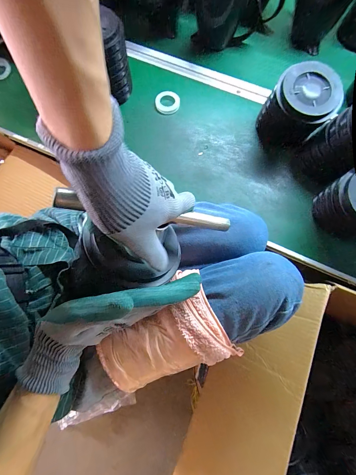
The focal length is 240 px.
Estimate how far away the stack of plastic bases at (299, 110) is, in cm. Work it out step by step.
Edges: (257, 136), (336, 72)
Physical size ≈ 21.2 cm
Apparent size = √((336 - 257)² + (136 - 72)²) = 102 px
Distance from the camera = focal length · physical size / apparent size = 240 · 21.2 / 102 = 49.9 cm
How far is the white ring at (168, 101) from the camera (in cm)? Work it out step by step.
Edges: (154, 103), (180, 103)
Physical size ≈ 6.2 cm
Apparent size = 180 - 154 = 26 px
Distance from the camera = focal length · physical size / apparent size = 240 · 6.2 / 26 = 57.2 cm
